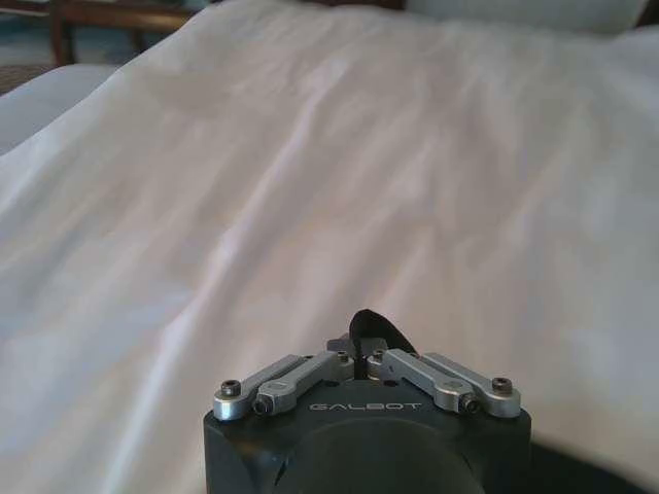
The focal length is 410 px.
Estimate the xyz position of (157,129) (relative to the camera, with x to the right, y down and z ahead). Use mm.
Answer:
(-209, -149, 485)

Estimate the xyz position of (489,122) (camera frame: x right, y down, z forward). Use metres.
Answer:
(0.227, -0.186, 0.578)

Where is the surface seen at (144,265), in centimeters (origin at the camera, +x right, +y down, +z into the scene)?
(-15.1, 1.0, 32.8)

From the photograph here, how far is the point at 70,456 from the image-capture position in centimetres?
22.5

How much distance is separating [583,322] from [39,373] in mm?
390

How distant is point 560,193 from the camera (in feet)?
1.490

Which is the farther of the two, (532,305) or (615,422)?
(532,305)

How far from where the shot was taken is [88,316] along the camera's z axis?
0.954 ft

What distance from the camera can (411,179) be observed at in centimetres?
44.4

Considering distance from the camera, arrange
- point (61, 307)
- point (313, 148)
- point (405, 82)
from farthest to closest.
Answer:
point (405, 82), point (313, 148), point (61, 307)

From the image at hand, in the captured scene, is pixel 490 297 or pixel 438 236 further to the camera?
pixel 438 236

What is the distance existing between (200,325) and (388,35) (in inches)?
31.11

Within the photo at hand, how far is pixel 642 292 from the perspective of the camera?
343 mm

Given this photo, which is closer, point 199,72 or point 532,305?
point 532,305

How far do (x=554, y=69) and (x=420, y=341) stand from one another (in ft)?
2.454

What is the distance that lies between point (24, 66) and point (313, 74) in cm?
238.3

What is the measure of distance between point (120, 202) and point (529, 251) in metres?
0.385

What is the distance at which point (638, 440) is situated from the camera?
24.9cm

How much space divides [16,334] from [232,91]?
0.471m

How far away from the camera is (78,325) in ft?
0.935

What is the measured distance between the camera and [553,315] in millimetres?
318

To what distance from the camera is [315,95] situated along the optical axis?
602 millimetres

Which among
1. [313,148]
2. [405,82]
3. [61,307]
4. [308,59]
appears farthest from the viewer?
[308,59]
